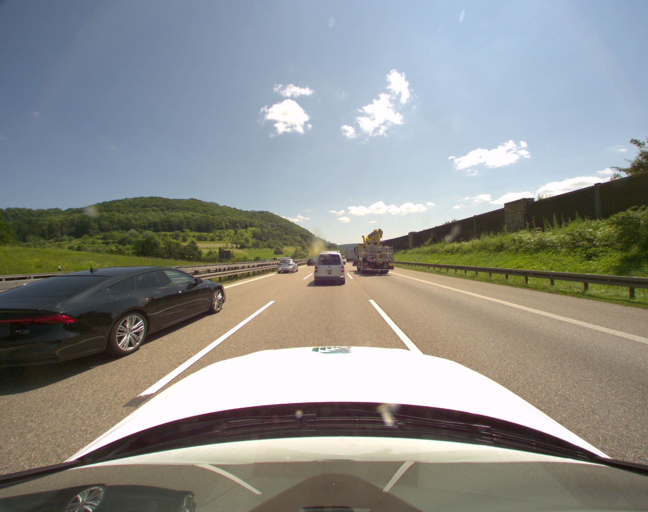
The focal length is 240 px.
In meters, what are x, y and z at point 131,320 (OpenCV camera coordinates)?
(-3.15, 1.05, 3.87)

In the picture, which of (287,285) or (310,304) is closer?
(310,304)

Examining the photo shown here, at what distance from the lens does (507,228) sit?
20.7 metres

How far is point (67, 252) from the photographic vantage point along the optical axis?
1200 inches

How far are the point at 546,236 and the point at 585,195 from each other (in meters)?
3.74

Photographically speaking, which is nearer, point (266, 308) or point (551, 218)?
point (266, 308)

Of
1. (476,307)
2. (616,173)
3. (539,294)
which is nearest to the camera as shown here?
(476,307)

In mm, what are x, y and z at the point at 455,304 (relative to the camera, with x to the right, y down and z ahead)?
(3867, 1490, 7361)

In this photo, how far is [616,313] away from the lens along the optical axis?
232 inches

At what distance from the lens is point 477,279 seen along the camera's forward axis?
14.1 meters

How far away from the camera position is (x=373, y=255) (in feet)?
71.3

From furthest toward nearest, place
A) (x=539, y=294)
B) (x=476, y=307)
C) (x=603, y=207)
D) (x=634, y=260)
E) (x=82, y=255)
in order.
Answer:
1. (x=82, y=255)
2. (x=603, y=207)
3. (x=634, y=260)
4. (x=539, y=294)
5. (x=476, y=307)

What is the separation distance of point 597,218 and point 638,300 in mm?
11110

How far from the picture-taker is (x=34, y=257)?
26.2 metres

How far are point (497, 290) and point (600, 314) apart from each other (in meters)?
4.26

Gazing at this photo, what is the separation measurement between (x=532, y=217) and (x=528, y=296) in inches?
613

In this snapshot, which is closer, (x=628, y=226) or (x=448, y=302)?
(x=448, y=302)

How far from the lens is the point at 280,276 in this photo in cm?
2008

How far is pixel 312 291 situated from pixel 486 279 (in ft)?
32.9

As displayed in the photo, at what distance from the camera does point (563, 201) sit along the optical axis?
17134mm

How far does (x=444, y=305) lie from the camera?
7.25 m

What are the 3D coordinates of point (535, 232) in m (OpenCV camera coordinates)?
(14.31, -1.51, 16.80)

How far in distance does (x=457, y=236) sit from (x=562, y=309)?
2701 centimetres
